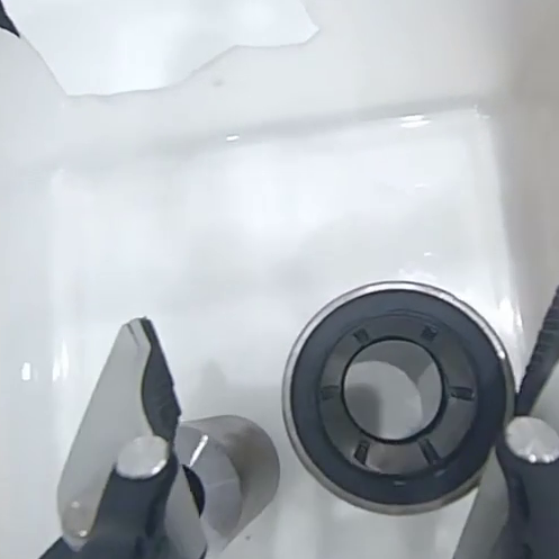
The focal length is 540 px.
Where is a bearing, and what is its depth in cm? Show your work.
Location: (327, 453)
Edges: (342, 499), (448, 294)
Span in pixels = sqrt((448 - 342)^2 + (499 - 294)^2) = 231 px
Actual span ≈ 5.0 cm
Distance from the camera = focal length * actual span / span in pixels = 540 * 5.0 / 231 = 11.7 cm
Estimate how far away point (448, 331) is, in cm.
11.9
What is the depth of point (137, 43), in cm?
14.7
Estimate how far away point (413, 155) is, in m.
0.195
